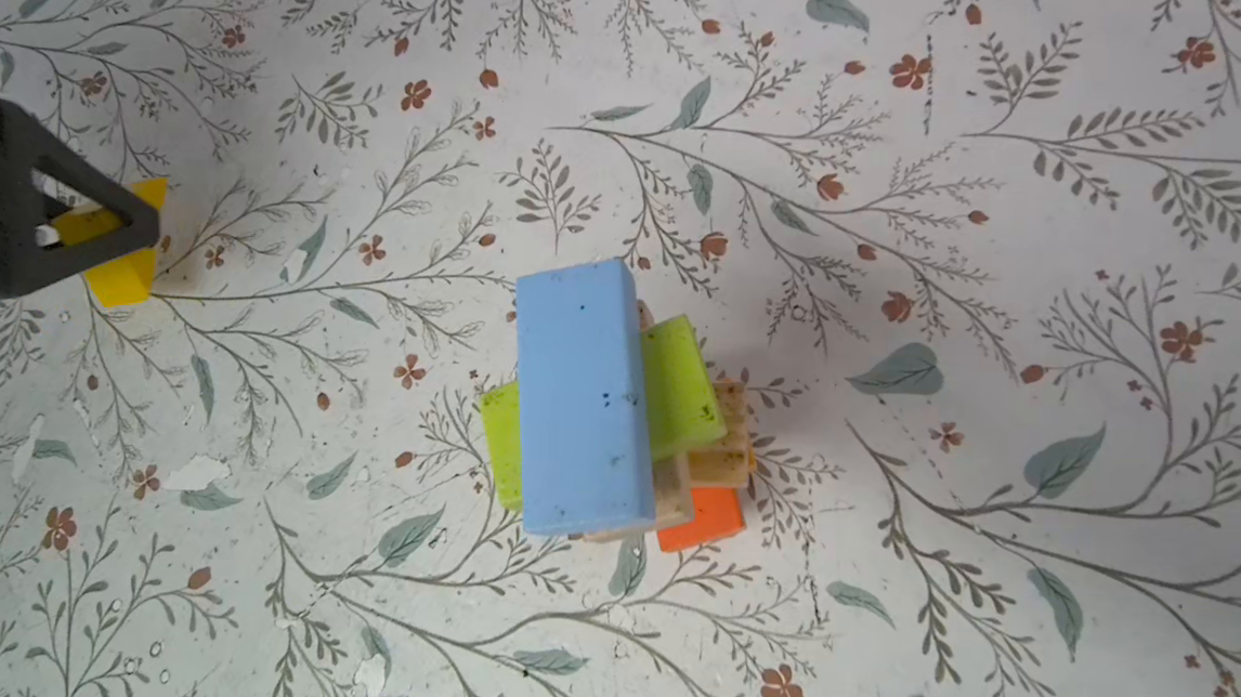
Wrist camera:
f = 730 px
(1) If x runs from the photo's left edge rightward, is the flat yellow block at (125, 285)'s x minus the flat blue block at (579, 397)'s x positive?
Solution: No.
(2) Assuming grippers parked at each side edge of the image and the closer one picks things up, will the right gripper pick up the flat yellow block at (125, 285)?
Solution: No.
